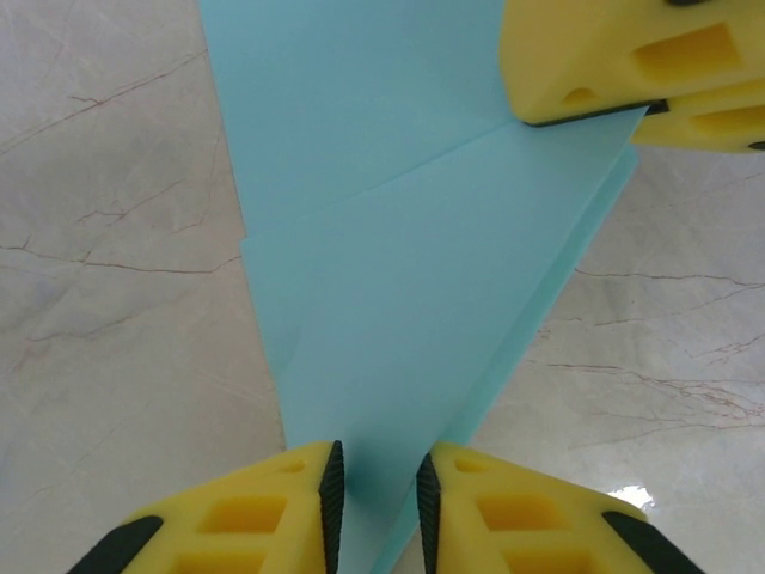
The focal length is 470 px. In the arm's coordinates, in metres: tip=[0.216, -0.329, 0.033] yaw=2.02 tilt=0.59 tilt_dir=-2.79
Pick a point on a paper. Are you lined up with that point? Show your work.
Paper: pixel (408, 264)
Spot straight below the gripper: (375, 451)
Gap right in the picture ≈ 0.008 m
Gap up in the picture ≈ 0.042 m
Picture right, in the arm's axes = (cos(yaw), sin(yaw)) = (cos(2.02), sin(2.02)) = (-0.434, 0.901)
Picture up, in the arm's axes = (-sin(yaw), cos(yaw)) = (-0.901, -0.434)
Move = gap right × picture right + gap up × picture up = 0.008 × (-0.434, 0.901) + 0.042 × (-0.901, -0.434) = (-0.041, -0.011) m
Goal = tip + move = (0.216, -0.329) + (-0.041, -0.011) = (0.175, -0.340) m
Length of the move = √((-0.041)² + (-0.011)²) = 0.042 m
Lined up (within 0.02 m)? 0.042 ≥ 0.02, so no
